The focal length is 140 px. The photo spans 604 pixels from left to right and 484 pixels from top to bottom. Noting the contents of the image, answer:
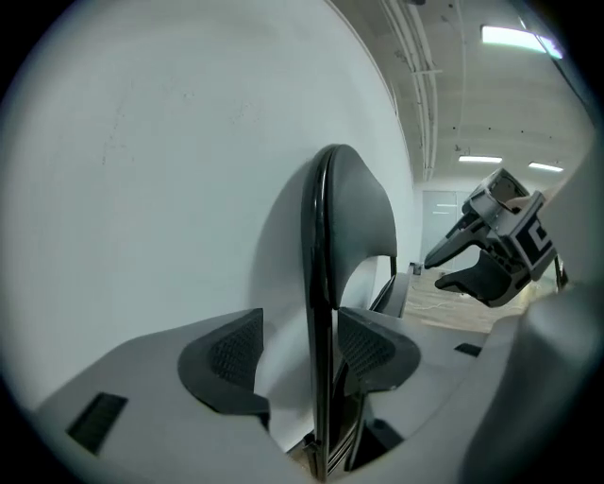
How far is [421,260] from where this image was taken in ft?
11.32

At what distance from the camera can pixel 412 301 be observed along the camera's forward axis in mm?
1495

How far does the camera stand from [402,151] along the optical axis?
3.891ft
